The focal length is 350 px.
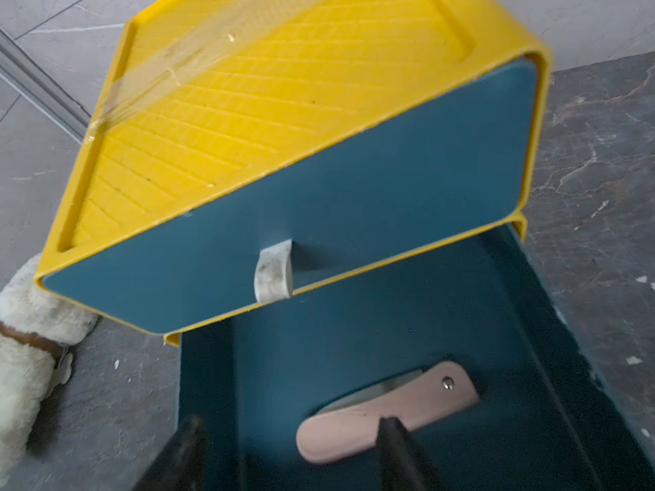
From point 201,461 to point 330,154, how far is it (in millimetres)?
87

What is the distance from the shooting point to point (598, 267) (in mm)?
271

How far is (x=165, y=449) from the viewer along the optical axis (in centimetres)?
8.1

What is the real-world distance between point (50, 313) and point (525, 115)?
18.52 inches

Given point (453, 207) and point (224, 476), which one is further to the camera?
point (224, 476)

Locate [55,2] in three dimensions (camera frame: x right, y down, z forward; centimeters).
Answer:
(-33.7, -28.1, 38.9)

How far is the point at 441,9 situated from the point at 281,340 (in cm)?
19.5

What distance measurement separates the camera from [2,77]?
0.455 metres

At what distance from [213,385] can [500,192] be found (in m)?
0.184

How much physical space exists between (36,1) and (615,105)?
0.642 meters

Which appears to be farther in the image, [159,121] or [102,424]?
[102,424]

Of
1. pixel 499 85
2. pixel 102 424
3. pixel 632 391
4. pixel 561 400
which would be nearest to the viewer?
pixel 499 85

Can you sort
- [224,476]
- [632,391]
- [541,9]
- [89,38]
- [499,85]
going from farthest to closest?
[89,38] > [541,9] > [632,391] > [224,476] > [499,85]

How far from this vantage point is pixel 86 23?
40.6cm

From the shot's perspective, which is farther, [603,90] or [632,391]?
[603,90]

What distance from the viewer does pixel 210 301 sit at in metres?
0.161

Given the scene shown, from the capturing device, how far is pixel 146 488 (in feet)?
0.225

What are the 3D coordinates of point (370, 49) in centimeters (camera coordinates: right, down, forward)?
(1.3, -6.0, 11.2)

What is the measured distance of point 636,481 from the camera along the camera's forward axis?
0.131 m

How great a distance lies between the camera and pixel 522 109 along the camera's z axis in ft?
0.331

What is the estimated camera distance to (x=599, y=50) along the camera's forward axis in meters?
0.350

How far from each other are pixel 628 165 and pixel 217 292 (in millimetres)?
330

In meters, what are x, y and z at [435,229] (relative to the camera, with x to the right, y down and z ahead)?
(0.042, -0.006, 0.143)
